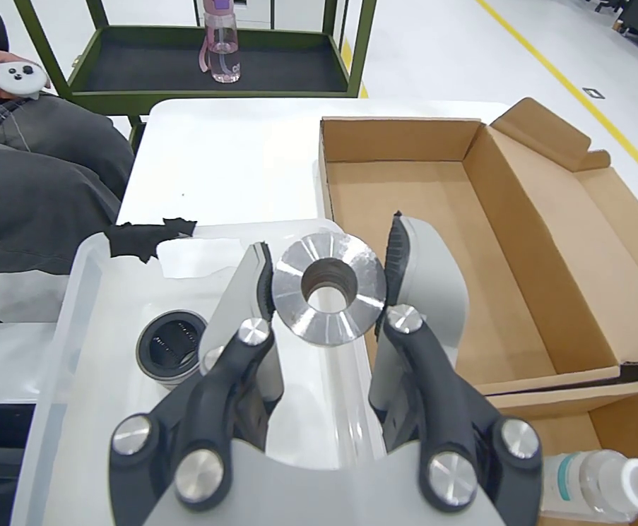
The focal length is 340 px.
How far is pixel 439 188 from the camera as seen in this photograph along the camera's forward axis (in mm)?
432

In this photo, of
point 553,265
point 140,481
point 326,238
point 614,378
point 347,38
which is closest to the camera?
point 140,481

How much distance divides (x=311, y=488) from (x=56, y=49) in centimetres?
242.9

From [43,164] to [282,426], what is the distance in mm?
499

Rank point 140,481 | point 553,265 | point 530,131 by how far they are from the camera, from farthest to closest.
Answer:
1. point 530,131
2. point 553,265
3. point 140,481

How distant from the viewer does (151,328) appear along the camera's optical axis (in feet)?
0.830

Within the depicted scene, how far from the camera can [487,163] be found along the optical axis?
0.408m

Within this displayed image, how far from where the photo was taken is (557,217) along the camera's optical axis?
345 millimetres

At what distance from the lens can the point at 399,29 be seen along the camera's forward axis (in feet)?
6.823

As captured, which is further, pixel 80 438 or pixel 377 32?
pixel 377 32

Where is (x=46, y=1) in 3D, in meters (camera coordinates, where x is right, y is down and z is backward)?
(-1.737, -1.645, -1.990)

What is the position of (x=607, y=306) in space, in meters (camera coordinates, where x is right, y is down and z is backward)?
(0.267, 0.041, -0.287)

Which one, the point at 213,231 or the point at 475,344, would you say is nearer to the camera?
the point at 213,231

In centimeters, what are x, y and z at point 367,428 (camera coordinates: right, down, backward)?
(2.8, 9.9, -20.3)

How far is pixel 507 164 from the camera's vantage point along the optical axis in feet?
1.218

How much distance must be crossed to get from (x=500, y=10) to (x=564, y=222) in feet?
10.506

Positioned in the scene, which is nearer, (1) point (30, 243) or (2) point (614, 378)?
(2) point (614, 378)

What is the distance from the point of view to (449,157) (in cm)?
45.5

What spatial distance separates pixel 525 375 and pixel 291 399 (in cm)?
22.0

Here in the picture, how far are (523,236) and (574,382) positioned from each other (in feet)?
0.546

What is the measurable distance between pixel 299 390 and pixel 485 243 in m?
0.267

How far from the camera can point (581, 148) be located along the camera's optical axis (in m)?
0.453

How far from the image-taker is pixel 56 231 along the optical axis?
518 mm
